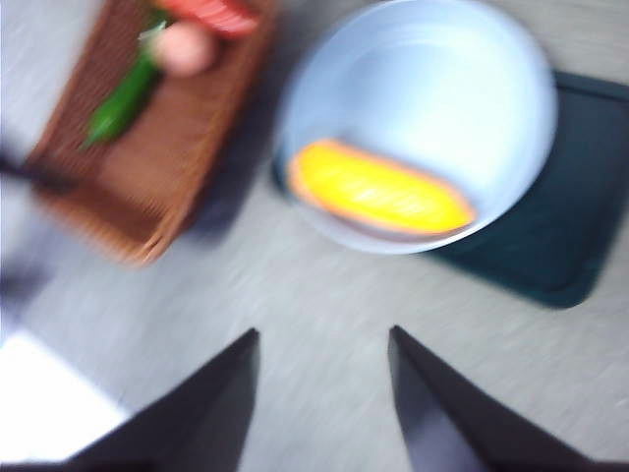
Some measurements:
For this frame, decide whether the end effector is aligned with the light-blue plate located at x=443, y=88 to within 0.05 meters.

no

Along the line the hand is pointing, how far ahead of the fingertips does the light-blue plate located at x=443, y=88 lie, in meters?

Close to 0.261 meters.

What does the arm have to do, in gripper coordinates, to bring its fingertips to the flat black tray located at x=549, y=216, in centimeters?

In the end effector's own frame, reaching the flat black tray located at x=549, y=216 takes a move of 15.8 centimeters right, 2.8 centimeters down and 18.9 centimeters forward.

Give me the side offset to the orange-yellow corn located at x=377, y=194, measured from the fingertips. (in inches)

Probably 1.6 inches right.

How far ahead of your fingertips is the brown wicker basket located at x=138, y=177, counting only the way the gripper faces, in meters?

About 0.336 meters along the axis.

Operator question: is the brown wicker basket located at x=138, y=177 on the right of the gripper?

no

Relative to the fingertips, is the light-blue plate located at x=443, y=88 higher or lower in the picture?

In the picture, the light-blue plate located at x=443, y=88 appears higher than the fingertips.

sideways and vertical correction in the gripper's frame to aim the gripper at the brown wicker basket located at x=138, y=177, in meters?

The gripper should go 0.186 meters left and 0.037 meters down.

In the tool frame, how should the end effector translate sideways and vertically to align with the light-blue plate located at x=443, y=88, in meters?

Aligning the claw with the light-blue plate located at x=443, y=88 in the gripper frame takes 0.094 meters right and 0.053 meters up.

